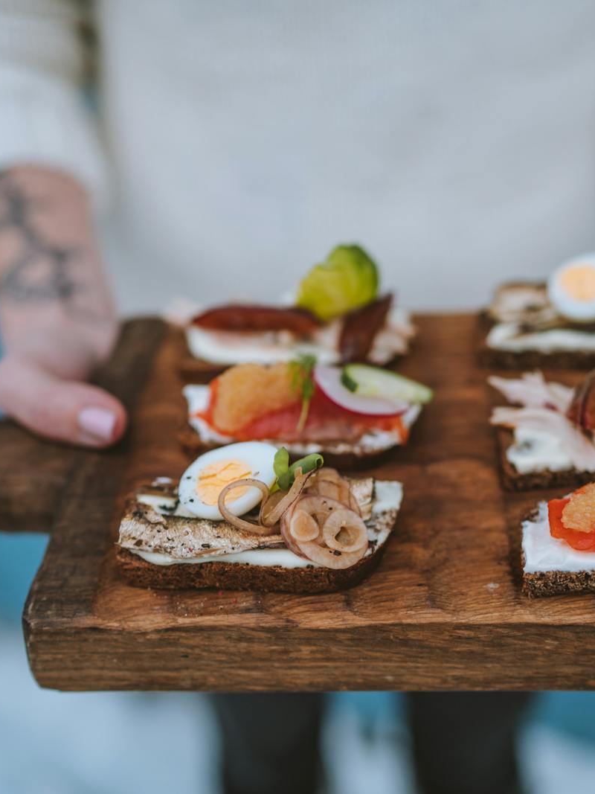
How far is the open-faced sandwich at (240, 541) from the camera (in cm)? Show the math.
Edges: (123, 515), (396, 522)
Actual size ≈ 10.4 cm
Apparent size = √((396 - 123)² + (522 - 515)²) = 273 px
Focal length ≈ 1320 px
Depth = focal length · actual size / apparent size = 1320 · 10.4 / 273 = 50.3 cm
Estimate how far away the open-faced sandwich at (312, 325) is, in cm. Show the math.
Edges: (190, 351), (380, 275)
Actual size ≈ 9.6 cm
Apparent size = √((380 - 190)² + (351 - 275)²) = 205 px
Depth = focal length · actual size / apparent size = 1320 · 9.6 / 205 = 61.8 cm
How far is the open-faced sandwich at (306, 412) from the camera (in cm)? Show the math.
Edges: (182, 388), (416, 418)
Actual size ≈ 10.1 cm
Apparent size = √((416 - 182)² + (418 - 388)²) = 236 px
Depth = focal length · actual size / apparent size = 1320 · 10.1 / 236 = 56.5 cm
